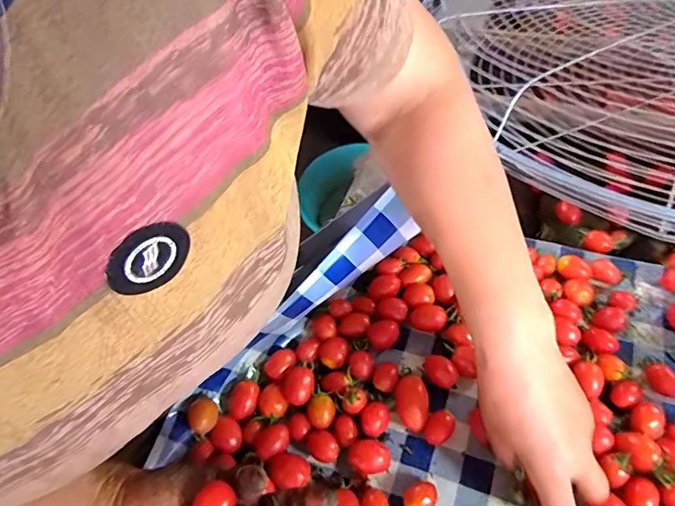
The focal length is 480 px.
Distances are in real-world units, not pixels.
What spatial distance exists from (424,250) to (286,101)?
0.313 metres

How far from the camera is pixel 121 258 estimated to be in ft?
0.657

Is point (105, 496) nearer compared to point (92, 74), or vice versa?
point (92, 74)

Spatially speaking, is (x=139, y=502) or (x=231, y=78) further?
(x=139, y=502)

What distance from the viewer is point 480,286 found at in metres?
0.318

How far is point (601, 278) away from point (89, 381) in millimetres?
458

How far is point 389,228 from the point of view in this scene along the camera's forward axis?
16.41 inches

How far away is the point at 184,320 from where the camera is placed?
0.230 m

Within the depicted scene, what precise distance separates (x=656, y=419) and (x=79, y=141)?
45.0 cm

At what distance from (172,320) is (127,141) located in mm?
87

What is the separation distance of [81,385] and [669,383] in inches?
17.57

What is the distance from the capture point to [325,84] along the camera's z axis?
0.269m

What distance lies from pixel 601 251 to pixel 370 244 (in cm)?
27.4

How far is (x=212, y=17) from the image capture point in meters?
0.175

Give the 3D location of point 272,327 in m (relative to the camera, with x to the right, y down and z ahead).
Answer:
(-0.057, 0.065, 0.421)

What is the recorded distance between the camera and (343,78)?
268mm

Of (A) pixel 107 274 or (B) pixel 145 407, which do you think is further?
(B) pixel 145 407

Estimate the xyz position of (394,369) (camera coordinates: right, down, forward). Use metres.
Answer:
(0.051, 0.105, 0.432)

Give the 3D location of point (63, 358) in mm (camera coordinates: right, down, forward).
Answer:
(-118, 46, 207)

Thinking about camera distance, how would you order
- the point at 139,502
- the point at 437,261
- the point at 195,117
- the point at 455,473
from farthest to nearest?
the point at 437,261, the point at 455,473, the point at 139,502, the point at 195,117

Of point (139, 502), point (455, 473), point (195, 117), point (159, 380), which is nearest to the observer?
point (195, 117)

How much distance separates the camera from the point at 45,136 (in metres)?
0.170

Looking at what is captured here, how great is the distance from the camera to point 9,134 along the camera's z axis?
6.46 inches
